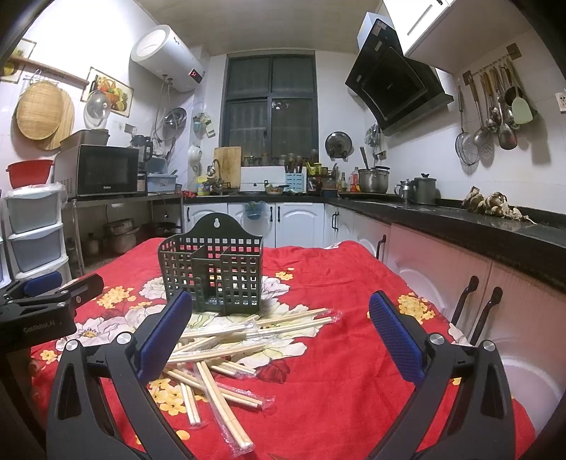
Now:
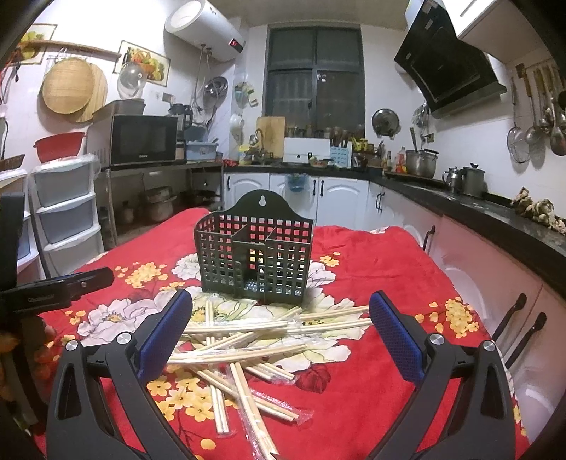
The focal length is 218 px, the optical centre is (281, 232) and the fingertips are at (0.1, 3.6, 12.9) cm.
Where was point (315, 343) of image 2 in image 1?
[273, 342]
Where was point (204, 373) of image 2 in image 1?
[174, 372]
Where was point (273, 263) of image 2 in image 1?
[229, 277]
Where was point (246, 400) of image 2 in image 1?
[214, 394]
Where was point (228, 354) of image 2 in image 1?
[194, 354]
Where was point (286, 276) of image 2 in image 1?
[242, 287]
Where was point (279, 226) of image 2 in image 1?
[233, 244]
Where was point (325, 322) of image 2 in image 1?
[281, 325]
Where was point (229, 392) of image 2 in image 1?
[198, 387]
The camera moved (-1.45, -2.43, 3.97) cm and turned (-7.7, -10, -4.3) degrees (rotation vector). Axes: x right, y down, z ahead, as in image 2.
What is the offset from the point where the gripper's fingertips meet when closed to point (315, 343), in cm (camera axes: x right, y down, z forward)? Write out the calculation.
In image 1: (273, 342)
Lens distortion: large, but it has little effect on this depth
Corrected for the turn = (273, 342) rotated by (7.7, 10, 4.3) degrees = (304, 308)
Disparity in y = 308 − 343 = -35 px
Pixels from centre = 308 − 232 = 76 px
Depth = (focal length × move down − pixels from centre × move ahead) / disparity = (218 × (-2.43) − 76 × 3.97) / (-35) = (-529.74 − 301.72) / (-35) = -831.46 / (-35) = 23.8 cm
Right of the camera ≈ 4.2 cm
Down from the camera ≈ 13.5 cm
Offset = (right, down, depth) − fingertips = (4.2, 13.5, 23.8) − (0.1, 3.6, 12.9) = (4.1, 9.9, 10.9) cm
Would the fingertips close on that exact spot? no
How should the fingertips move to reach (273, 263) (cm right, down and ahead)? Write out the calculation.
In image 1: (229, 277)
Lens distortion: small
Corrected for the turn = (229, 277) rotated by (7.7, 10, 4.3) degrees = (267, 244)
Disparity in y = 244 − 263 = -19 px
Pixels from centre = 244 − 232 = 12 px
Depth = (focal length × move down − pixels from centre × move ahead) / disparity = (218 × (-2.43) − 12 × 3.97) / (-19) = (-529.74 − 47.64) / (-19) = -577.38 / (-19) = 30.4 cm
Right of the camera = (x − centre x) × depth / focal length = (273 − 281) × 30.4 / 218 = -1.1 cm
Down from the camera = (y − centre y) × depth / focal length = (263 − 232) × 30.4 / 218 = 4.3 cm
Offset = (right, down, depth) − fingertips = (-1.1, 4.3, 30.4) − (0.1, 3.6, 12.9) = (-1.2, 0.7, 17.5) cm
Would the fingertips close on that exact spot? no
